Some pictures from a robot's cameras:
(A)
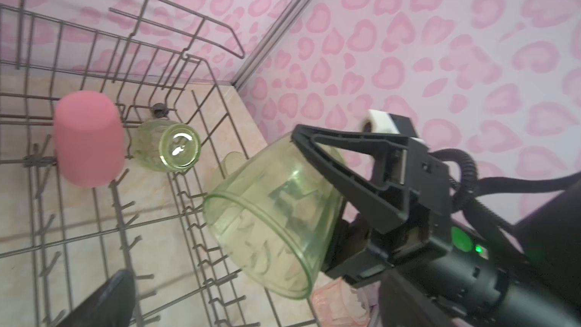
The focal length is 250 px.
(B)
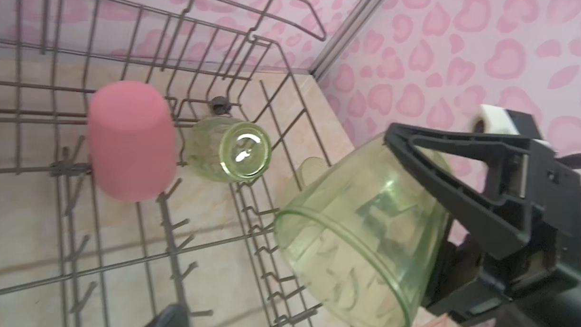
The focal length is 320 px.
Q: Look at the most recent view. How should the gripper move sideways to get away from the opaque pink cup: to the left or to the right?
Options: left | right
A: right
